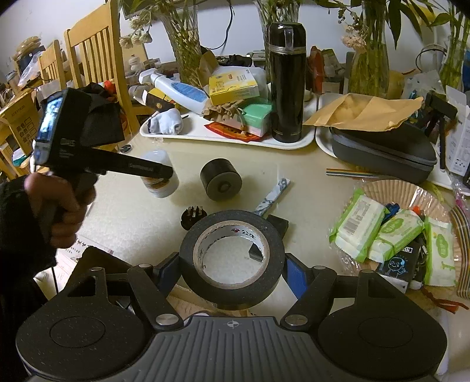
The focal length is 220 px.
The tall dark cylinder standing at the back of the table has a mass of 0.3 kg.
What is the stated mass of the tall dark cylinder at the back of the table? The stated mass of the tall dark cylinder is 0.3 kg.
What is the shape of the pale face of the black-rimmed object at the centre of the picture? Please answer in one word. Circular
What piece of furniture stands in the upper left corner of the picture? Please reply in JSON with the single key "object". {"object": "wooden chair"}
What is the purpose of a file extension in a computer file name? A file extension indicates the format of a file and helps the operating system select a suitable program to open it.
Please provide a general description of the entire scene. The photograph shows a cluttered light-coloured tabletop holding dark round items, packets, a tall dark cylinder and a basket of green and white packages. Glass vessels with green plant stems stand towards the back, and wooden chairs are visible at the upper left. A dark gripper-like device enters from the left, and large black equipment occupies the foreground.
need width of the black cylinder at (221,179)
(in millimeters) Approx. 54 mm.
